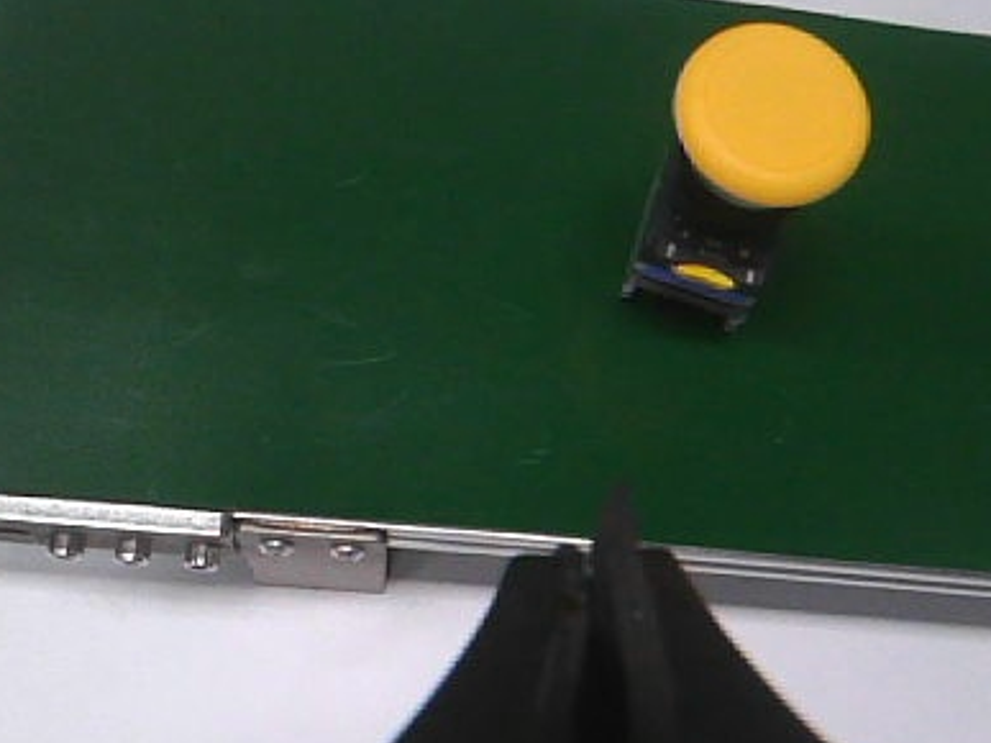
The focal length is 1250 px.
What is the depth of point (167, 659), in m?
0.325
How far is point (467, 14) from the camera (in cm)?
32.5
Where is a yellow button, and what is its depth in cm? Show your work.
Pixel: (772, 111)
Edges: (674, 115), (869, 115)
Size in the image = 869 - 674 = 195 px
Physical size ~ 3.8 cm
Distance from the camera = focal length * physical size / size in the image = 1250 * 3.8 / 195 = 24.4 cm
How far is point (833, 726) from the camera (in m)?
0.344
